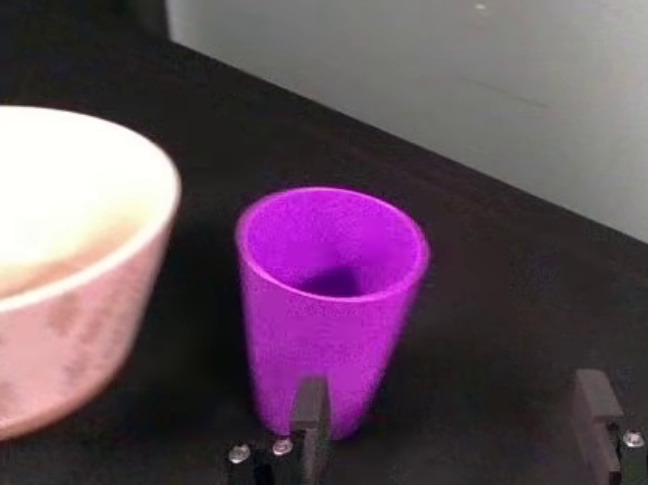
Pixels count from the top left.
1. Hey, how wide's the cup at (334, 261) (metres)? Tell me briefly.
Around 0.057 meters, I'd say.
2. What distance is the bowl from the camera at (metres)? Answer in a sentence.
The camera is 0.272 meters from the bowl.
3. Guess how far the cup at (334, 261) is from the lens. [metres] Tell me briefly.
Roughly 0.251 meters from the viewpoint.
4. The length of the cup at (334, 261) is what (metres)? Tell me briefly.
0.099 meters or so.
